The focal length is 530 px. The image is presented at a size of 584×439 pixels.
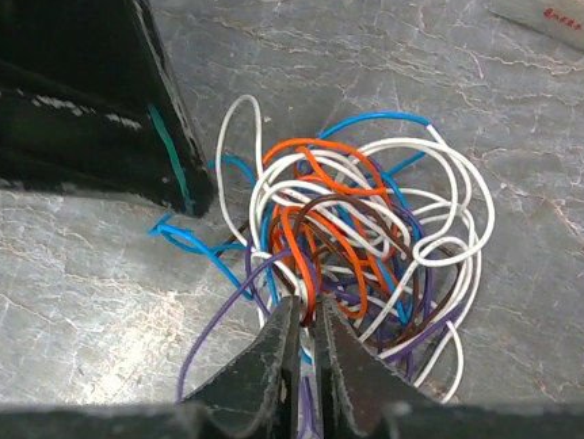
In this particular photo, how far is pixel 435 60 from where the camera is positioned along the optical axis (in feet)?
0.741

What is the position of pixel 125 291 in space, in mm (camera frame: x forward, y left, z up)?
(207, 65, -28)

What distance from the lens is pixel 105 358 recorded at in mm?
201

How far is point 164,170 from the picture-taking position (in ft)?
0.510

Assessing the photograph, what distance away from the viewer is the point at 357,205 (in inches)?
6.76

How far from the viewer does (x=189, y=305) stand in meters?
0.204

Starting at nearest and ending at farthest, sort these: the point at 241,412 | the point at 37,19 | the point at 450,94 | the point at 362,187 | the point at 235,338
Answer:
the point at 241,412, the point at 37,19, the point at 362,187, the point at 235,338, the point at 450,94

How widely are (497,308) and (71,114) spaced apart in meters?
0.160

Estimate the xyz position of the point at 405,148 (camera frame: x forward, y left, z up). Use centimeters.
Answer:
(21.6, -4.6, 2.9)

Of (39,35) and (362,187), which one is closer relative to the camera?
(39,35)

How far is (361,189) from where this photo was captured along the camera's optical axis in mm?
172

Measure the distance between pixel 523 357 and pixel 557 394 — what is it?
1.8 cm

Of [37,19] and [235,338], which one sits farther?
[235,338]

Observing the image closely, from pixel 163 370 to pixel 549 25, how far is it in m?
0.209

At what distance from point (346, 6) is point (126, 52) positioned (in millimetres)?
132

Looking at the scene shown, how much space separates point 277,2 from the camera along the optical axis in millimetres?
237

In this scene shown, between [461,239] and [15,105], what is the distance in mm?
155

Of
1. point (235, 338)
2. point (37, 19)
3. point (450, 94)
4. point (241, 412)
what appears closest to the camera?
point (241, 412)

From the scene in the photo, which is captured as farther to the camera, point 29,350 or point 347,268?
point 29,350

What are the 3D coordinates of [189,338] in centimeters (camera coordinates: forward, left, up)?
(20.1, 3.9, -4.5)

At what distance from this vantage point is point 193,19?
237 mm

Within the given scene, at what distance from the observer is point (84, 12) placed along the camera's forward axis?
0.123 metres

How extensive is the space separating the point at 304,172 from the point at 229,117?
6.1 centimetres
